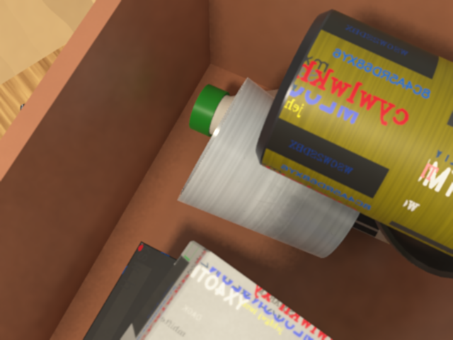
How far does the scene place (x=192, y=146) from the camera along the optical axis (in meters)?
0.481

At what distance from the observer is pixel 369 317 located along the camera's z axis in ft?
1.429

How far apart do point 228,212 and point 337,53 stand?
11.3cm

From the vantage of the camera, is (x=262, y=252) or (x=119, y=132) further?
(x=262, y=252)

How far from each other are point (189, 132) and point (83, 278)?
0.117 m

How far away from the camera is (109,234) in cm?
45.2

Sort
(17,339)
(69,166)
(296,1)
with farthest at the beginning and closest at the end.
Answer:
1. (296,1)
2. (17,339)
3. (69,166)

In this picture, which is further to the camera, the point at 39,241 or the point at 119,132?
the point at 119,132

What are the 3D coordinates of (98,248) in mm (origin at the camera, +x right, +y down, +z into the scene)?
(-77, 47, 445)

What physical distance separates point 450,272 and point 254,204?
10.0cm

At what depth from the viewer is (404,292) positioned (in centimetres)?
44.2

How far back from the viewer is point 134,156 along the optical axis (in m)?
0.435

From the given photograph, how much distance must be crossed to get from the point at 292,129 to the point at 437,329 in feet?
0.663

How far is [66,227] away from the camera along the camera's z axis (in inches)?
14.92

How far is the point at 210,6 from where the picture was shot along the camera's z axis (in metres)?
0.447

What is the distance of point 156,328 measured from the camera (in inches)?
8.07

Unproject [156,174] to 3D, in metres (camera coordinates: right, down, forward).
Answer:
(-0.045, 0.003, 0.472)
